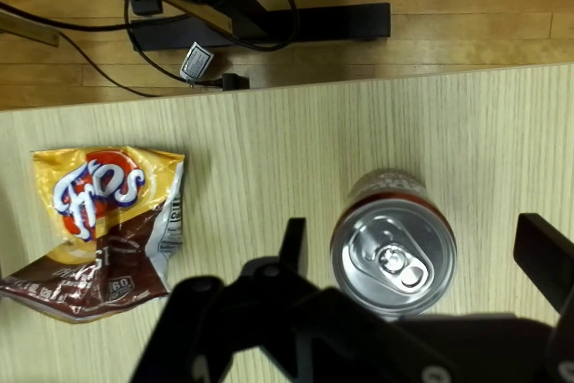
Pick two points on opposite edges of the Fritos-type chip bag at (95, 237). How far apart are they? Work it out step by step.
Actual span ≈ 11.3 cm
Edges: (72, 321), (120, 147)
Span in pixels = √((120 - 72)² + (321 - 147)²) = 180 px
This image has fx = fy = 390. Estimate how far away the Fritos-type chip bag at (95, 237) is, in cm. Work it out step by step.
Distance from the camera = focal length × actual span / span in pixels = 390 × 11.3 / 180 = 24.5 cm
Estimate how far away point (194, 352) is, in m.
0.081
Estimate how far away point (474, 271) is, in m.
0.269
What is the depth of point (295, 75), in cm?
97.6
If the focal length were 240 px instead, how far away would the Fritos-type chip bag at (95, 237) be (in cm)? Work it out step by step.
Distance from the camera = focal length × actual span / span in pixels = 240 × 11.3 / 180 = 15.1 cm
